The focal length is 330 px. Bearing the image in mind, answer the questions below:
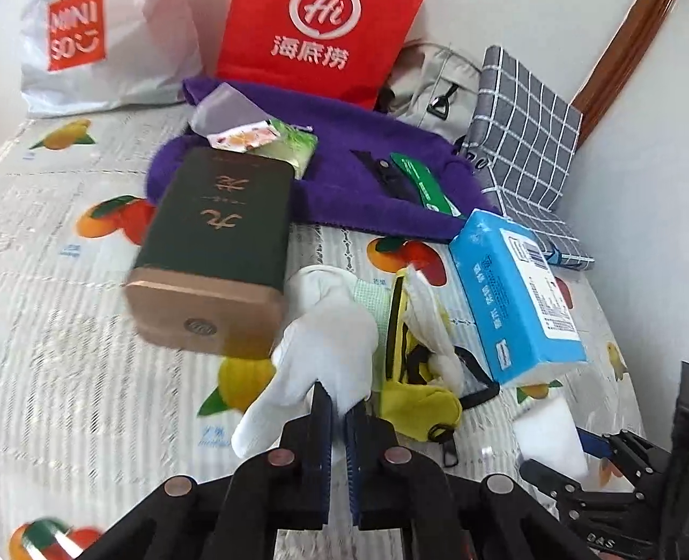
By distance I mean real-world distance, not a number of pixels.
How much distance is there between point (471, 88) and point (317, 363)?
1.554 feet

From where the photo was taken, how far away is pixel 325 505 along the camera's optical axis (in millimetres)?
61

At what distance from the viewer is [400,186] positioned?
0.361m

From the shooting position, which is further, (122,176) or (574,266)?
(574,266)

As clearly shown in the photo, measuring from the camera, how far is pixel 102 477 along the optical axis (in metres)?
0.112

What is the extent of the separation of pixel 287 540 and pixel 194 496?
113 mm

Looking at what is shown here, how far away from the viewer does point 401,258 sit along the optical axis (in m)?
0.294

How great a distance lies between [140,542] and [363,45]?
47.6 cm

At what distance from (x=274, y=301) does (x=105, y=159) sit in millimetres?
254

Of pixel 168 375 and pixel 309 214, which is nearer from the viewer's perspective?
pixel 168 375

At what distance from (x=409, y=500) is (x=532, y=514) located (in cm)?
2.8

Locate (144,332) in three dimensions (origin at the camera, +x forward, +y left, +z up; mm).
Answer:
(156, 110, -27)

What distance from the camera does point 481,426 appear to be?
21.4 cm

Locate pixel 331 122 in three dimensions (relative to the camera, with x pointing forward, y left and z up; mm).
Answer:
(395, 15, 207)

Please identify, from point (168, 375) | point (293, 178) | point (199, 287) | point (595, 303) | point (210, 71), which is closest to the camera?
point (199, 287)

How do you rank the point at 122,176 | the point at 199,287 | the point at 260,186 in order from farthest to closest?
the point at 122,176 → the point at 260,186 → the point at 199,287

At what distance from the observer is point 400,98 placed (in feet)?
1.441

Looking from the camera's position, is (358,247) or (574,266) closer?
(358,247)

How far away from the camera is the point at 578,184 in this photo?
60.4 cm

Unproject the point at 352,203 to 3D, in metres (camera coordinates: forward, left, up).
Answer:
(0.265, -0.007, 0.063)

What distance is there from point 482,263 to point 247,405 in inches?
8.81

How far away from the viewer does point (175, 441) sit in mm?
142

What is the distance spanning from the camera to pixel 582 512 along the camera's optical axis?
12.5 cm
